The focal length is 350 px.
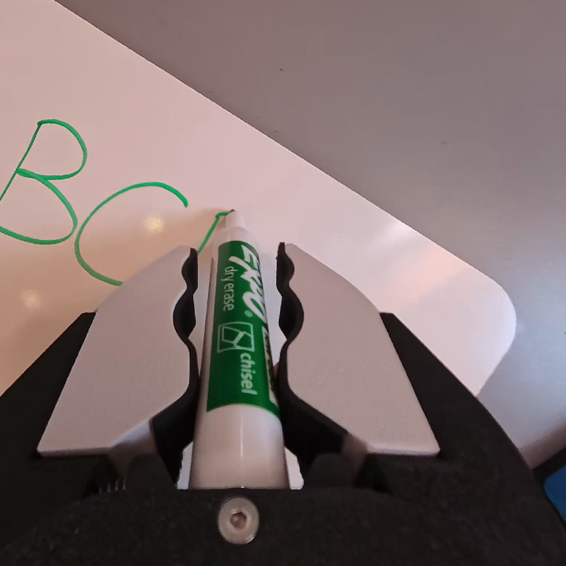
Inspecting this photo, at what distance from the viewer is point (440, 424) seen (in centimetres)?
7.1

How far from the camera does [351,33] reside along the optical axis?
0.529 feet

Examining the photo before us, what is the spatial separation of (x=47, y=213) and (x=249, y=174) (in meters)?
0.097

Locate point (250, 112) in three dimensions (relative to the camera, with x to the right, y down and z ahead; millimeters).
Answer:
(-16, -78, 159)

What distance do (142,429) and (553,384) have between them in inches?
6.94

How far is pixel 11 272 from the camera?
0.494 feet

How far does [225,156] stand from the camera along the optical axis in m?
0.158

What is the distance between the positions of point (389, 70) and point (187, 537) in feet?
0.600

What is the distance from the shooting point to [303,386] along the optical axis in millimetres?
75

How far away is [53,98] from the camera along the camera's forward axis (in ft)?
0.496

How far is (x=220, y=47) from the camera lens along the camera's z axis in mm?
157

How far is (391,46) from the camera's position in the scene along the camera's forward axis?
0.163m

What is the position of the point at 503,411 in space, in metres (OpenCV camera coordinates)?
(0.093, 0.055, 0.168)

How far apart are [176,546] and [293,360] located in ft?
0.138
